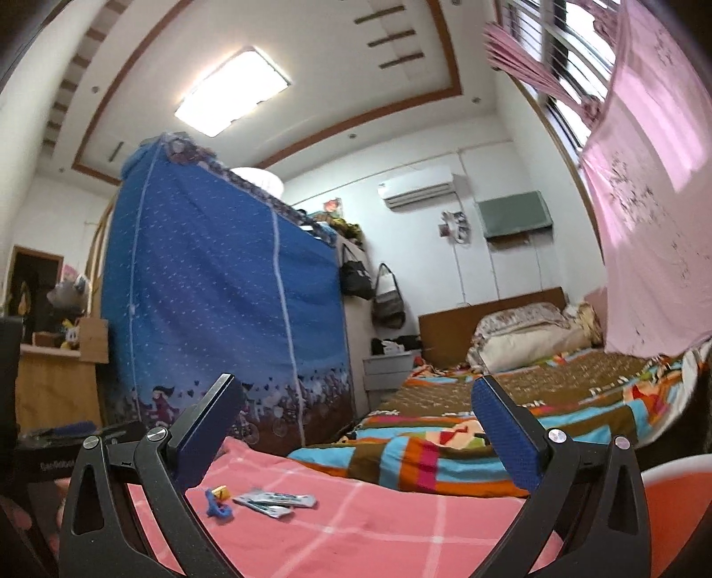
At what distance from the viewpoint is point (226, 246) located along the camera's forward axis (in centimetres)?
109.0

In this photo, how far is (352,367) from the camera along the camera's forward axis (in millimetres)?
2038

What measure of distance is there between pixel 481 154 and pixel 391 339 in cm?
223.9

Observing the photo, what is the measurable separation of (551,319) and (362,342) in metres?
1.547

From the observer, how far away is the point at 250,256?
122.1 cm

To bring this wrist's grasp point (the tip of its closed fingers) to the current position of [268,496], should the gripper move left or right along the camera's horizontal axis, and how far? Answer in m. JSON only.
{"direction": "left", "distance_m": 0.098}

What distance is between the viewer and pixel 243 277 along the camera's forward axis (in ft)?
3.770

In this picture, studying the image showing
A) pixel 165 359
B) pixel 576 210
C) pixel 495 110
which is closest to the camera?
pixel 165 359

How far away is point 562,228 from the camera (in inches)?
71.42

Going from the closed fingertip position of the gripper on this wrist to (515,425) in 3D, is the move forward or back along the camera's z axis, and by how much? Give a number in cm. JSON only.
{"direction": "back", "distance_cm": 4.9}

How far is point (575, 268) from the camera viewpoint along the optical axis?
5.586ft

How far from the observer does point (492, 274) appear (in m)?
2.332

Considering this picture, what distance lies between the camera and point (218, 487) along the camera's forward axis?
0.871 feet

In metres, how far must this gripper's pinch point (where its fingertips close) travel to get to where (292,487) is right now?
0.270

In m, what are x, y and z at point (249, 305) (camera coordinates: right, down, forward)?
(-0.449, 0.036, 1.140)

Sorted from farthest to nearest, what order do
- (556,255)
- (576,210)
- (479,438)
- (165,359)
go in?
(556,255) > (576,210) > (165,359) > (479,438)

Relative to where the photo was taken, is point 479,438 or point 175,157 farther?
point 175,157

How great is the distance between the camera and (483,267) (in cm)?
237.8

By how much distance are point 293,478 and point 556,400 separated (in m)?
0.897

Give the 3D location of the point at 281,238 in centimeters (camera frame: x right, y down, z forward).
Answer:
(-40.0, -32.6, 148.4)

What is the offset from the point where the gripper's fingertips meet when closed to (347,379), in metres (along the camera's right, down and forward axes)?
(-0.035, 0.531, 1.689)

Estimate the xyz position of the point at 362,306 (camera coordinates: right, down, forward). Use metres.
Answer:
(0.083, 0.086, 2.451)

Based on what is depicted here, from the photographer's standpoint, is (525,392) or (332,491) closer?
(332,491)

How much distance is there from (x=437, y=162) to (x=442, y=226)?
0.808 m

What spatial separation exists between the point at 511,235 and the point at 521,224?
0.513ft

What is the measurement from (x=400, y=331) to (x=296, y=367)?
4.922 feet

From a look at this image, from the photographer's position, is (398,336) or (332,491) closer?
(332,491)
